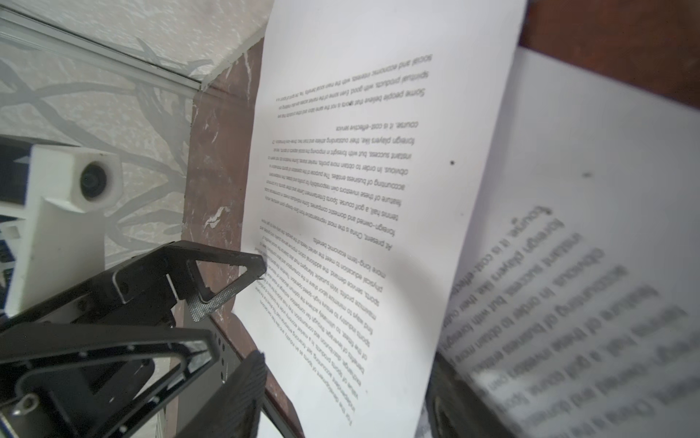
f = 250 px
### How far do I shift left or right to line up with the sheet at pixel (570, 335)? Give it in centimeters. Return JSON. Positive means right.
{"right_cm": 6.4}

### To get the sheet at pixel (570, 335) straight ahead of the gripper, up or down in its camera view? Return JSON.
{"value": "up"}

